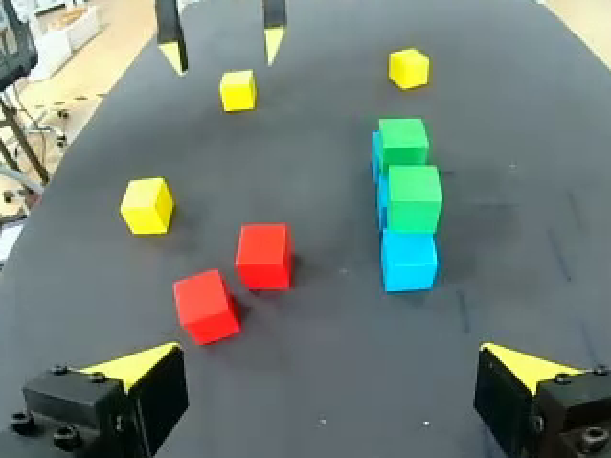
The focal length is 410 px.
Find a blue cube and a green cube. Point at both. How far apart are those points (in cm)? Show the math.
Blue cube: at (407, 255), depth ≈ 23.7 cm
Green cube: at (416, 198), depth ≈ 22.8 cm
Offset in the image plane ≈ 3.4 cm
Depth offset = 23.7 − 22.8 = 0.9 cm
Straight-line distance = √(offset in the image plane² + depth offset²) = √(3.4² + 0.9²) = 3.5 cm
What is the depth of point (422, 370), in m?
0.218
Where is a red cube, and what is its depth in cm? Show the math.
Position in the image: (263, 255)
Edges: (263, 225), (263, 288)
Size in the image = 288 − 225 = 63 px
True size ≈ 4.0 cm
Depth = focal length × true size ÷ size in the image = 410 × 4.0 ÷ 63 = 26.0 cm
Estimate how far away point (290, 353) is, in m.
0.228
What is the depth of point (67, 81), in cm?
216.1
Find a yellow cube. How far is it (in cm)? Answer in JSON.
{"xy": [148, 204], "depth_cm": 27.1}
